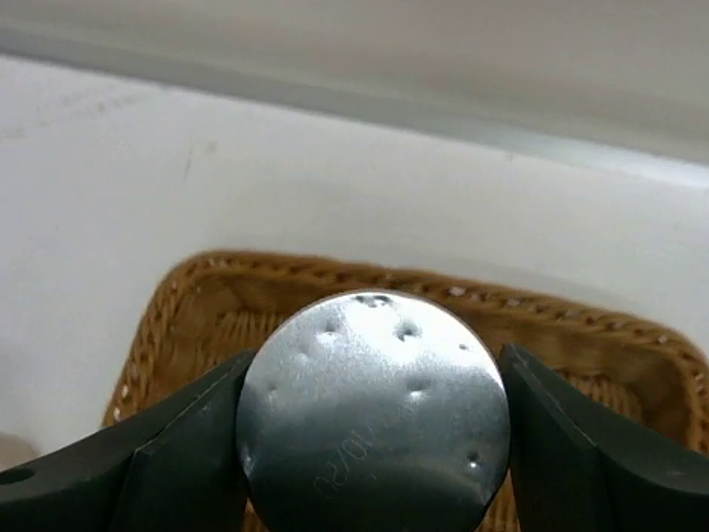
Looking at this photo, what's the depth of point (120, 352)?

38.5 centimeters

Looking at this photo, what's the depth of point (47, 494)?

6.4 centimeters

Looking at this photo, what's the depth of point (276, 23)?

42.3 centimeters

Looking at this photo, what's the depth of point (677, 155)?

40.3 centimeters

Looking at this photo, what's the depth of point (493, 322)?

30.7 centimeters

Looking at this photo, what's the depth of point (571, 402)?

10.0 centimeters

